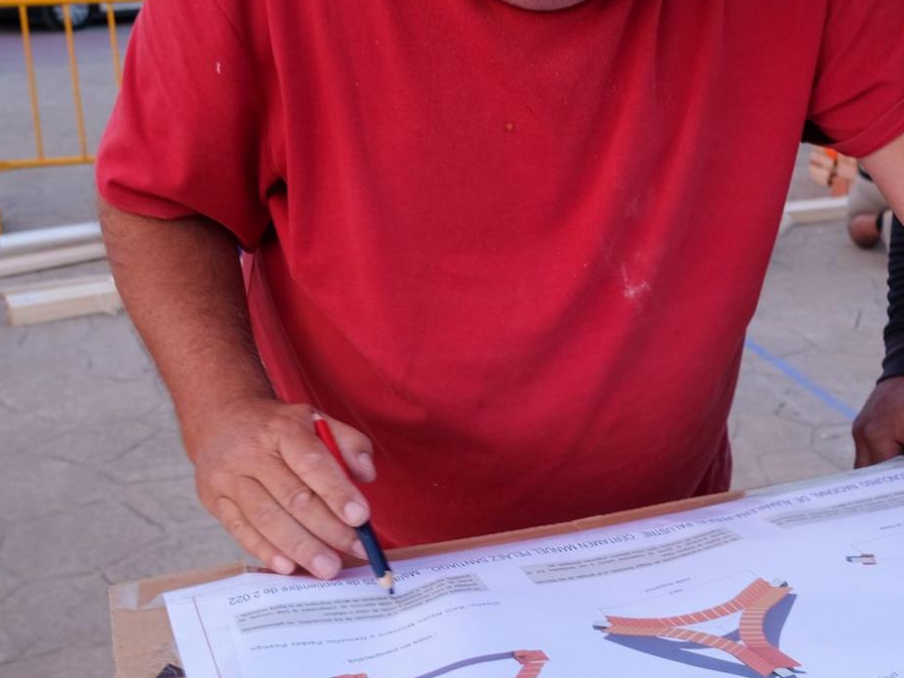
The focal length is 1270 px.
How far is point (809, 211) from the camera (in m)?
6.504
